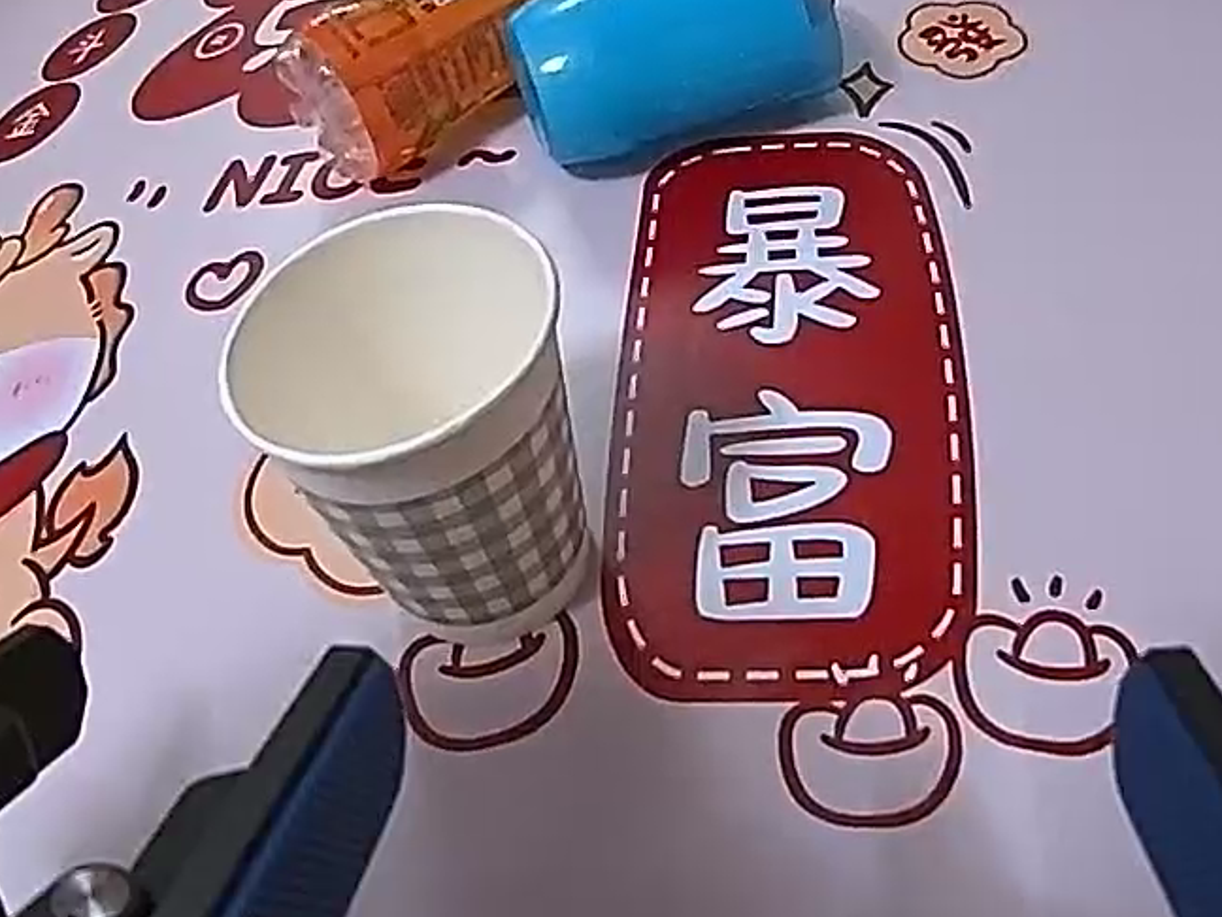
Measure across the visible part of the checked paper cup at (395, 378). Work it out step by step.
Real size ≈ 9.4 cm
Edge pixels: (373, 214), (429, 623)
Size in the image = √((429 - 373)² + (623 - 214)²) = 413 px
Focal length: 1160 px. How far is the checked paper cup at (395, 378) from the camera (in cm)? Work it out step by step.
Distance = focal length · real size / size in the image = 1160 · 9.4 / 413 = 26.4 cm
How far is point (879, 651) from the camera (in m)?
0.258
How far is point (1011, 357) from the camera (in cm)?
31.7
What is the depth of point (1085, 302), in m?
0.328
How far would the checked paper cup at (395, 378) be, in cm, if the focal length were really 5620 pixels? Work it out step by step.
Distance = focal length · real size / size in the image = 5620 · 9.4 / 413 = 127.9 cm
